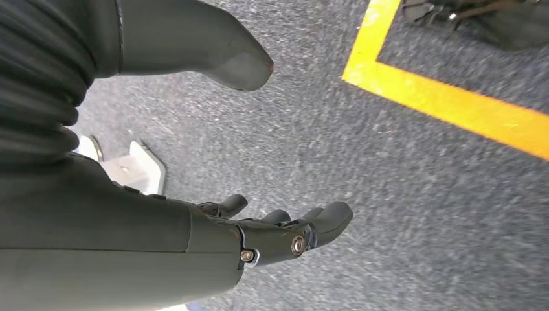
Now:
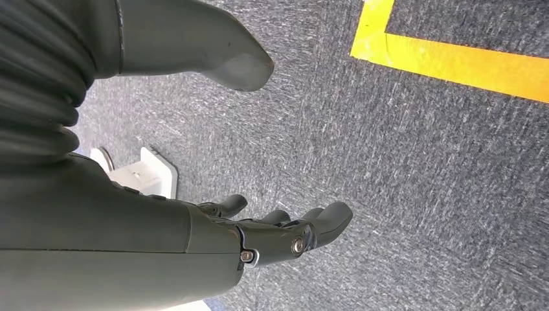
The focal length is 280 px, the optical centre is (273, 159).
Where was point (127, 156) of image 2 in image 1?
[117, 148]
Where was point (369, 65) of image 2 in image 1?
[358, 90]
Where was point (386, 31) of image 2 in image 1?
[377, 60]
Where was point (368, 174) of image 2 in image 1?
[349, 194]
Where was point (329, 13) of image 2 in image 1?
[326, 36]
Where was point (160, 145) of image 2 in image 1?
[151, 141]
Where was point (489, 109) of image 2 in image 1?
[464, 146]
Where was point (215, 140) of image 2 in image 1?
[205, 143]
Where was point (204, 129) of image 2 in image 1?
[196, 131]
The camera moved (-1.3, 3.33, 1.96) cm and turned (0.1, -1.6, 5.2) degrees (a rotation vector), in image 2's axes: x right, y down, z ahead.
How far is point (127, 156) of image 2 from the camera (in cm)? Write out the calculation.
In image 1: (117, 148)
Lens distortion: small
Corrected for the turn = (117, 148) rotated by (-0.1, 1.6, -5.2) degrees = (127, 162)
Parallax in y = 162 − 156 = 6 px, too small to triangulate
Estimated depth ≈ 149.4 cm
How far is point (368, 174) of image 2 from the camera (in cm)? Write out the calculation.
In image 1: (349, 194)
Lens distortion: small
Corrected for the turn = (349, 194) rotated by (-0.1, 1.6, -5.2) degrees = (360, 187)
Parallax in y = 187 − 174 = 13 px
Pixels from centre = 187 − 159 = 28 px
Depth = (focal length × move down − pixels from centre × move ahead) / parallax = (280 × 3.33 − 28 × 1.96) / 13 = (932.4 − 54.88) / 13 = 877.52 / 13 = 67.5 cm
